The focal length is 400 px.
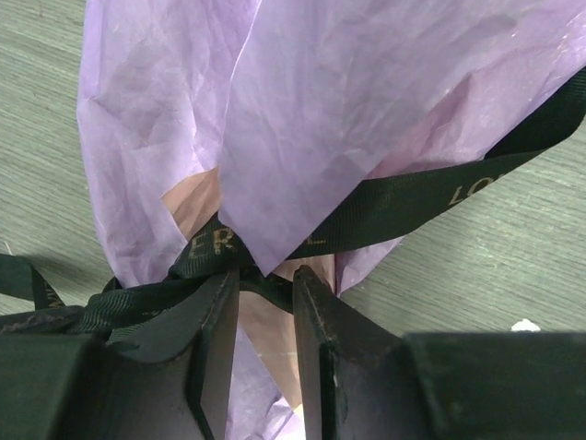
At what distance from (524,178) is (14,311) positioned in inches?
11.76

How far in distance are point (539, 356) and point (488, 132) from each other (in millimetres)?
117

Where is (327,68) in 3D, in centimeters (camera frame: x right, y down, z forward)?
(0.9, -3.9, 10.5)

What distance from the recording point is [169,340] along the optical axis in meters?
0.076

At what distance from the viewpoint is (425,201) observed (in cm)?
13.2

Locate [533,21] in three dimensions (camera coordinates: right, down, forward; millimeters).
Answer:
(72, -59, 123)

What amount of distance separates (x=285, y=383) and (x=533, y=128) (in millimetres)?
131

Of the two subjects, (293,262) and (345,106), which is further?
(293,262)

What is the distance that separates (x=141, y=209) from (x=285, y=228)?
58 mm

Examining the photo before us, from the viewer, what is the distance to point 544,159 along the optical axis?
0.516 feet

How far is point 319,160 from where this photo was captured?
0.363ft

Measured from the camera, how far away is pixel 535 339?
0.035 metres

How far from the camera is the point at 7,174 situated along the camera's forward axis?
223mm

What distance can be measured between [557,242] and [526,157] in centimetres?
4.3

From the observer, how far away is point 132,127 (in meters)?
0.137

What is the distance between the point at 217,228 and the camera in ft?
0.415

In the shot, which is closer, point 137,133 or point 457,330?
point 137,133

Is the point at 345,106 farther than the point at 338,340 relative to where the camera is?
Yes

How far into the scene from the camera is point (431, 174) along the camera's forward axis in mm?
127

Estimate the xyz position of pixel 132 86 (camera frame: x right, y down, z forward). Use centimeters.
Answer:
(-5.5, -4.5, 13.2)

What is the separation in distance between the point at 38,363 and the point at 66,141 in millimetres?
209

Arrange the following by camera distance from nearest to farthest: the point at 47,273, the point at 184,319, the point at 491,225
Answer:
the point at 184,319, the point at 491,225, the point at 47,273

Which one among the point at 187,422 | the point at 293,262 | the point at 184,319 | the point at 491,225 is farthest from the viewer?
the point at 491,225
